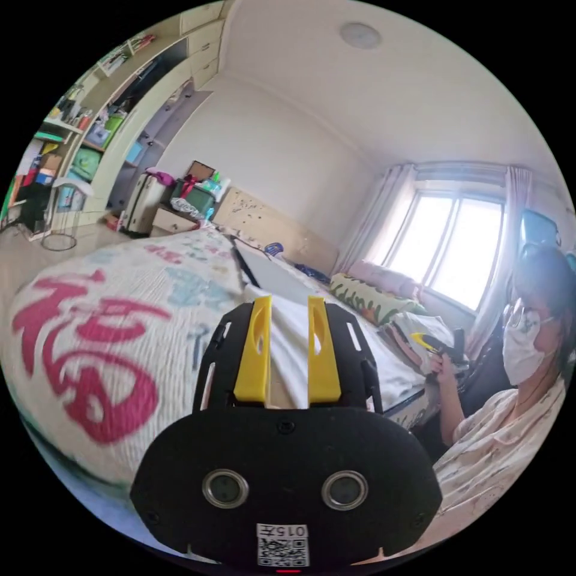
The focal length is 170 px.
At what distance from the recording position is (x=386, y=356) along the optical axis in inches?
18.44

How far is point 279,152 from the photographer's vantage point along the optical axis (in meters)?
1.834

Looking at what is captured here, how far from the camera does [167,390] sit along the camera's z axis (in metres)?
0.114

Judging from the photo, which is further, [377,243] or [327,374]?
[377,243]

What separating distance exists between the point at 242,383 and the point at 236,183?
2376mm

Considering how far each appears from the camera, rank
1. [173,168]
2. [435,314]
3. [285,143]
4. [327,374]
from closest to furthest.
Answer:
[327,374], [435,314], [173,168], [285,143]

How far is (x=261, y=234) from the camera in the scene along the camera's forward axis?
2120mm

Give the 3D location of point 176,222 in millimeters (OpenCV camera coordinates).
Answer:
(-1088, -663, 1293)

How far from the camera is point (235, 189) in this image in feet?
5.980

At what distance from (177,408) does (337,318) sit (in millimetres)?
158

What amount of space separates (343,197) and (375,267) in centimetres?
157.6

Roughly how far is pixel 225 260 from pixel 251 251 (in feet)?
2.738

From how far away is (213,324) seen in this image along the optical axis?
0.237 m

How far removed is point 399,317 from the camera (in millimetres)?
749

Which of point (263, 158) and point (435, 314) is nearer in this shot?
point (435, 314)

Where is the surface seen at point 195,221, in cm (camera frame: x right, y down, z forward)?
(-93.5, -70.2, 140.1)

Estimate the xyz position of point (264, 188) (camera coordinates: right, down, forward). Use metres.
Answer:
(-0.363, -1.387, 1.974)

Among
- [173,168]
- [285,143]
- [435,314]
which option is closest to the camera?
[435,314]

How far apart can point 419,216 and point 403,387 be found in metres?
2.539

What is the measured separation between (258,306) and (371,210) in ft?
8.879

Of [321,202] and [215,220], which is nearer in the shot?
[215,220]

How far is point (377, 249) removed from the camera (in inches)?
77.14

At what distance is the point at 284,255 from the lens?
2.315 m
